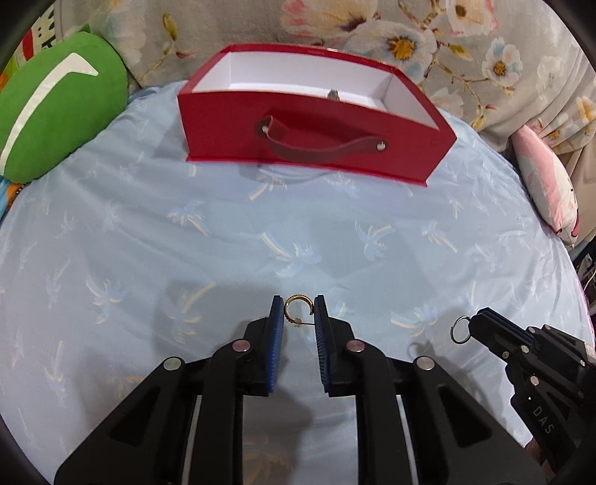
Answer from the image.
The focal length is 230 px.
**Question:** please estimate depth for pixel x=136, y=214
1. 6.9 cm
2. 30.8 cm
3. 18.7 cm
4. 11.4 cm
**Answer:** 3. 18.7 cm

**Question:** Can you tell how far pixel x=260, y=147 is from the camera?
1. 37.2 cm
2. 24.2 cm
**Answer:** 2. 24.2 cm

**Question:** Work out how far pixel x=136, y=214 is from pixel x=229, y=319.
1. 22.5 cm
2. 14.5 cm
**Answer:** 2. 14.5 cm

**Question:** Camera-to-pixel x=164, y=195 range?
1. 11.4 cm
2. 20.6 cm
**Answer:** 2. 20.6 cm

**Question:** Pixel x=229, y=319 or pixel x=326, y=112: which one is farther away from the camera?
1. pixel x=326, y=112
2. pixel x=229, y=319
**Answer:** 1. pixel x=326, y=112

